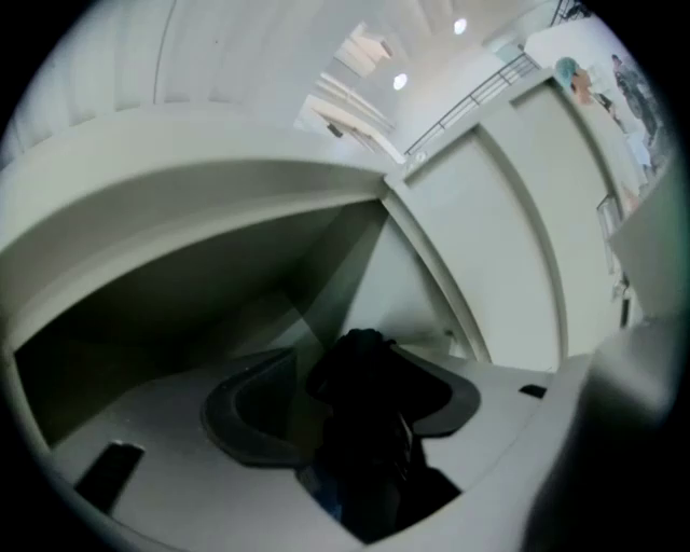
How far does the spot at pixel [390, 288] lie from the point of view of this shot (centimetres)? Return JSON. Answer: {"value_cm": 23.3}
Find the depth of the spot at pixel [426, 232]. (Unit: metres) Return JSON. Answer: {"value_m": 0.132}
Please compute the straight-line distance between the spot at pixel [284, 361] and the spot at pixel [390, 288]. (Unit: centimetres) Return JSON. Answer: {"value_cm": 18.8}
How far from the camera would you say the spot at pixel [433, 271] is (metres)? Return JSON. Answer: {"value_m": 0.154}
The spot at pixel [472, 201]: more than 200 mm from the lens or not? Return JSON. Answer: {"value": false}
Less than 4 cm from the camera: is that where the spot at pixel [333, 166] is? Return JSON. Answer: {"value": false}
